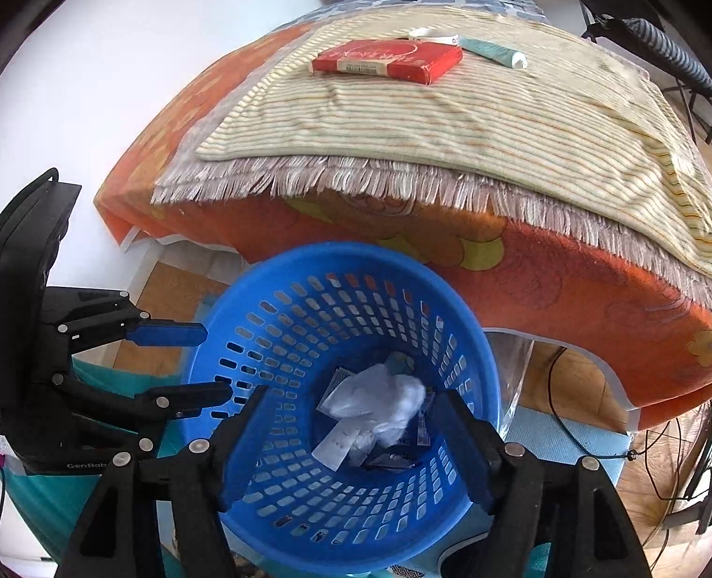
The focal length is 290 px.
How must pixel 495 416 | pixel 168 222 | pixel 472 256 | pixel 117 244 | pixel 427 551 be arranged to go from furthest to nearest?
pixel 117 244 → pixel 168 222 → pixel 427 551 → pixel 472 256 → pixel 495 416

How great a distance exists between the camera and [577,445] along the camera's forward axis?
0.289 m

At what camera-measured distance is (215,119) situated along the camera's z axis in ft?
0.961

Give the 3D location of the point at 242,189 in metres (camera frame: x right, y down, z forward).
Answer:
(-0.091, -0.082, 0.209)

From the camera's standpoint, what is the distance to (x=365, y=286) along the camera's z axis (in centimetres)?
26.0

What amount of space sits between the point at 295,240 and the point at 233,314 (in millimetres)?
92

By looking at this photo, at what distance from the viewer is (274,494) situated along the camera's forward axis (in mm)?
217

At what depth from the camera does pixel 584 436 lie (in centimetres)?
29.0

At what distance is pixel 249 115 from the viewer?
0.260 meters

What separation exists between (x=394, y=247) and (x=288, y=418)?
10.64 inches

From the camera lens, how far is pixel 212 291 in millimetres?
615

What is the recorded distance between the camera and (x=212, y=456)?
65 millimetres

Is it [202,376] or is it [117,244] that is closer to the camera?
[202,376]

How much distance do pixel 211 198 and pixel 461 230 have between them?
0.690 ft

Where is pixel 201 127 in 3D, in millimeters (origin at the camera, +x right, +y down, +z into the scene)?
(-204, -221, 298)

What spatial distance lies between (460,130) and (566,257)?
0.357 feet

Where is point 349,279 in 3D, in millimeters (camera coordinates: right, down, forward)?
(-6, -8, 254)

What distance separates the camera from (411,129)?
7.05 inches

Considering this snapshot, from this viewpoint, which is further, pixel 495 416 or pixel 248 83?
pixel 248 83

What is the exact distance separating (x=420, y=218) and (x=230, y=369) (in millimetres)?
226

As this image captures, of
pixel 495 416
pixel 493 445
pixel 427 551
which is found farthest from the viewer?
pixel 427 551

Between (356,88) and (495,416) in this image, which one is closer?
(495,416)

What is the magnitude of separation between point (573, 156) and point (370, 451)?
1.325ft
